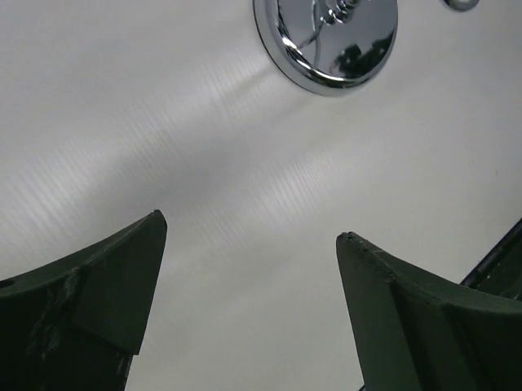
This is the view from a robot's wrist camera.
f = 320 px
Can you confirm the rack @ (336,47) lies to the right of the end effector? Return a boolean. True
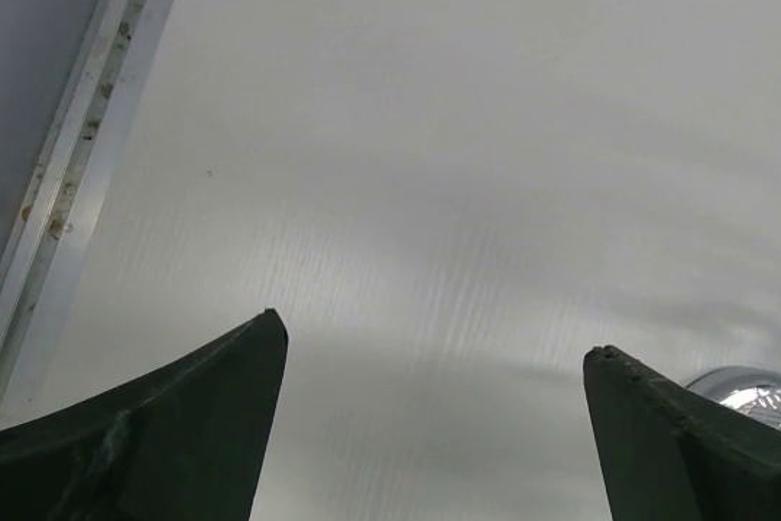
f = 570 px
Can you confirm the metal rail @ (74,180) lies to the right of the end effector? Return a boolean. False
